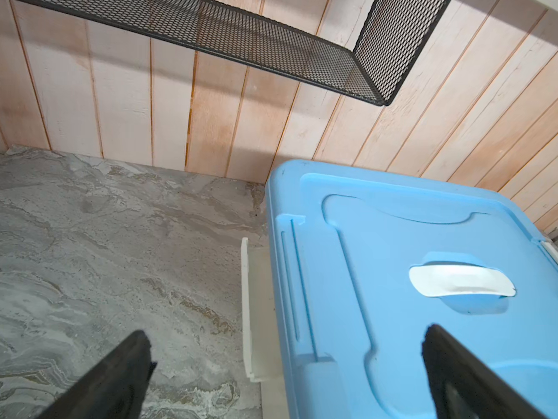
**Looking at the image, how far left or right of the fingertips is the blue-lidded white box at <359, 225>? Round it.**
Approximately 3 inches right.

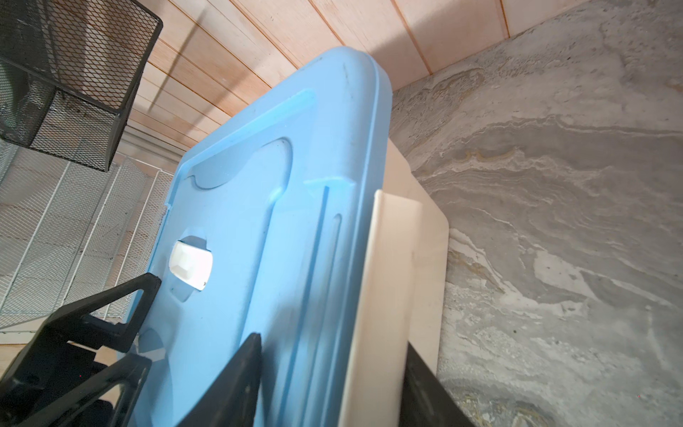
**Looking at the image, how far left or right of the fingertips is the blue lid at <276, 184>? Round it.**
Approximately 1 inch left.

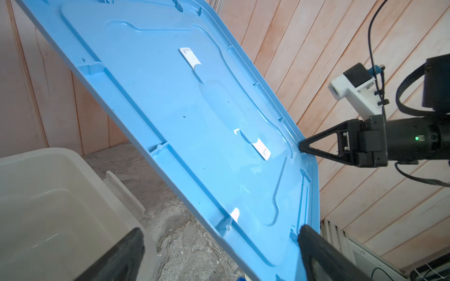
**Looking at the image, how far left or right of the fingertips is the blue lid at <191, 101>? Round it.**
Approximately 1 inch left.

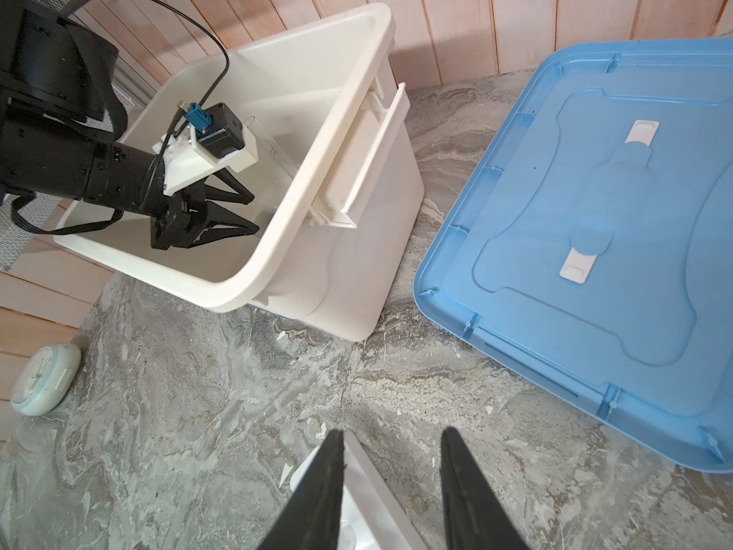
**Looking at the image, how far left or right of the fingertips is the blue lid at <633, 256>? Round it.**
Approximately 8 inches right.

